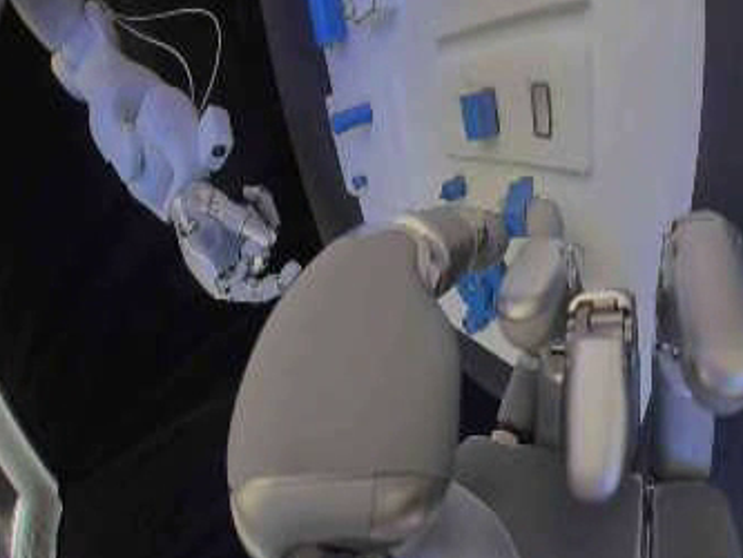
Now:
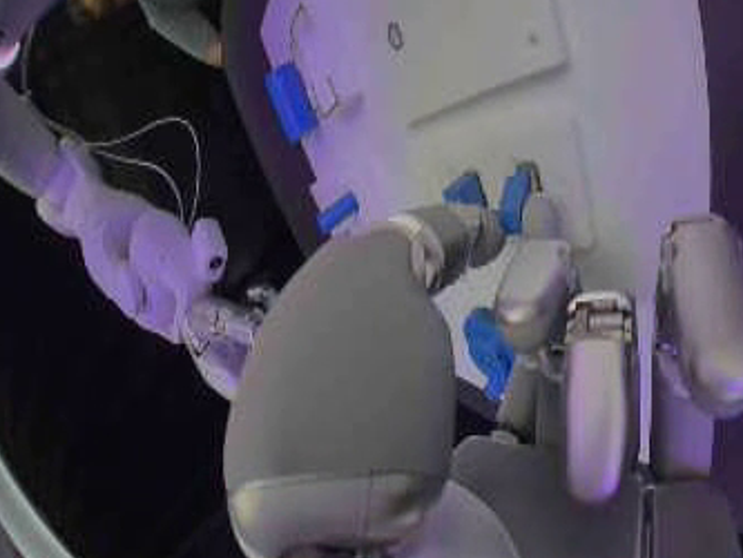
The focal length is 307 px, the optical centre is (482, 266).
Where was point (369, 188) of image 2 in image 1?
[386, 100]
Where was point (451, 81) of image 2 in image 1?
[486, 1]
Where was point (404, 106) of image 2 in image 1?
[438, 20]
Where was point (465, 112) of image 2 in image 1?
[492, 34]
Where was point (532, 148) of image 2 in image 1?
[547, 72]
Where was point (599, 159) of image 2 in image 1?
[605, 92]
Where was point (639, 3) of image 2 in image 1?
out of view
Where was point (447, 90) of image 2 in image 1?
[480, 9]
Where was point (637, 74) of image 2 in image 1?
[647, 22]
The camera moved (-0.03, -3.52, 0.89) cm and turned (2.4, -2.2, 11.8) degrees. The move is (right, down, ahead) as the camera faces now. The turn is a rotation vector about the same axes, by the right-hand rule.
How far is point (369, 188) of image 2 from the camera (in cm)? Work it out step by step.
In image 1: (386, 100)
Lens distortion: too large to triangulate
Depth ~ 25.0 cm
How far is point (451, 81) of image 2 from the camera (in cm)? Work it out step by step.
In image 1: (486, 1)
Lens distortion: too large to triangulate
Depth ~ 13.8 cm
